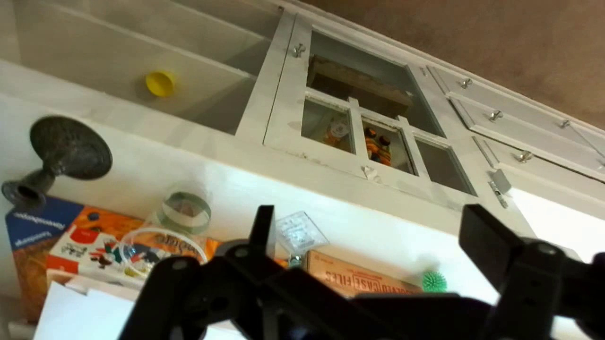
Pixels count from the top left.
Question: Estimate the distance between the camera and the spot at (561, 55).
Answer: 127.5cm

Question: Which is the more distant of the spot at (482, 26) and the spot at (479, 294)?
Answer: the spot at (482, 26)

Question: Would you say the spot at (178, 233) is behind the spot at (361, 54), depth-wise, from the camera's view? Write 1 for yes and 0 for no.
Answer: 0

